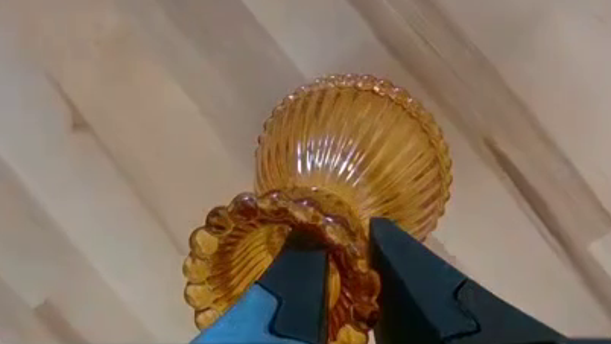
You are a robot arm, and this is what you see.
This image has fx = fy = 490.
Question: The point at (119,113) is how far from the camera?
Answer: About 8.6 inches.

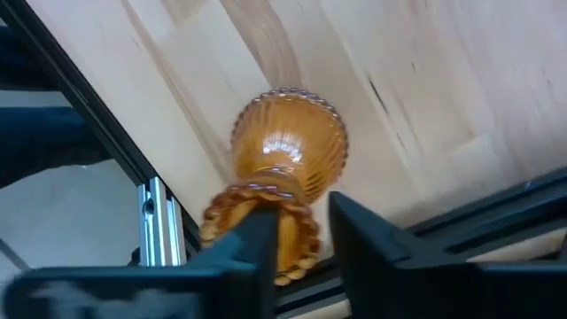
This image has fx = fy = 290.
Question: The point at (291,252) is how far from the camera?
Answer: About 3.9 inches.

